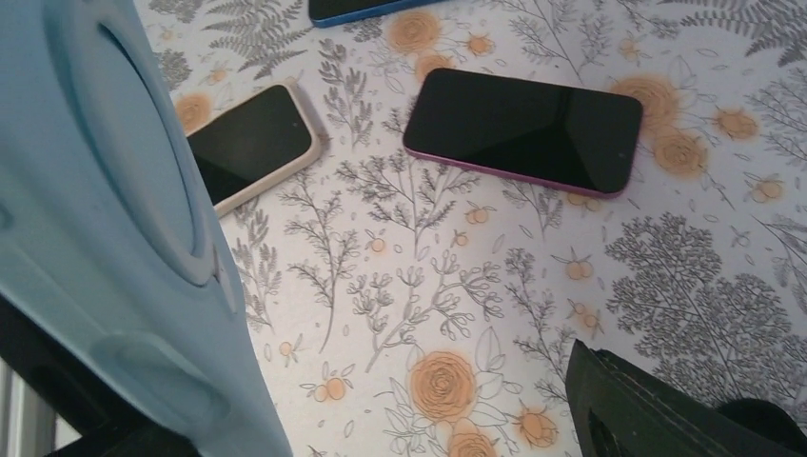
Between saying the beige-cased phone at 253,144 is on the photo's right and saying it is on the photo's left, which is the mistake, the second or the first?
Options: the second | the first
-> the first
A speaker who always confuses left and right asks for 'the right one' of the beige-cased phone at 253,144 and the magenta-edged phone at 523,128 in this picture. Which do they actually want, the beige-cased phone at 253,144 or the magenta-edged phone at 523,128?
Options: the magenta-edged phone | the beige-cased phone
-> the beige-cased phone
